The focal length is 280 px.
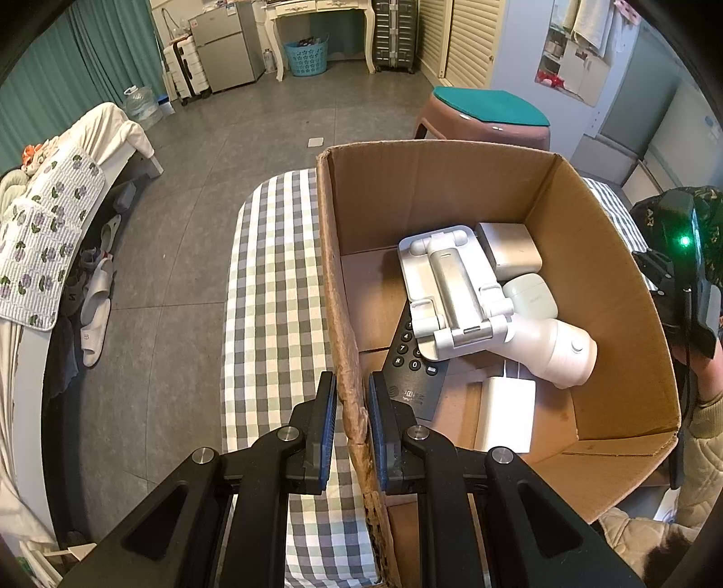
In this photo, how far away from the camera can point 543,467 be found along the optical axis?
14.2 centimetres

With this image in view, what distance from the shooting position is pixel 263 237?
26.2cm

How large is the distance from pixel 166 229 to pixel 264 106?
3.502 feet

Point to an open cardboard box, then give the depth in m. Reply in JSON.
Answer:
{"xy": [452, 181], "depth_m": 0.170}

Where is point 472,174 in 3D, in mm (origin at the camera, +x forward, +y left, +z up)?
(165, -86, 94)

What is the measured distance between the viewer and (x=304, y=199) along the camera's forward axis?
0.28 m

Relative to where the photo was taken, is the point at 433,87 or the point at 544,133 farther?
the point at 433,87

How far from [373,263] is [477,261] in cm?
8.6

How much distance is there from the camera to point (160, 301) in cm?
83.8

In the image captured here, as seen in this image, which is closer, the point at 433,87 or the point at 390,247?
the point at 390,247

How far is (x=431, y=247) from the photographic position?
0.616 feet

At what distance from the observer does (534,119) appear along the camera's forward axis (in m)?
0.44

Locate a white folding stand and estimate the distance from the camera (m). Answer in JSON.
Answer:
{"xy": [452, 290], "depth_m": 0.166}

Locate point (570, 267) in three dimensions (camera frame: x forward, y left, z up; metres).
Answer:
(0.163, -0.169, 0.033)

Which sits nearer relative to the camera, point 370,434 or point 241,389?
point 370,434

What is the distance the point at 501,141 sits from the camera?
1.456ft

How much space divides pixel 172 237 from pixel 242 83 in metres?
1.72

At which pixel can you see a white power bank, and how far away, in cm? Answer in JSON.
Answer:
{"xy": [506, 416], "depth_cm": 15.1}

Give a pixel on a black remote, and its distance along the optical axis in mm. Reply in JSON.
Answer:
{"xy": [411, 362], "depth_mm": 169}

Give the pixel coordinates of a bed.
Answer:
(54, 226)

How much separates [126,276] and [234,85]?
1.87 metres

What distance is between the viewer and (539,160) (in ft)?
0.49

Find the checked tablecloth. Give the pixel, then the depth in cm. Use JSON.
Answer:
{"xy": [271, 281], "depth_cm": 23.9}
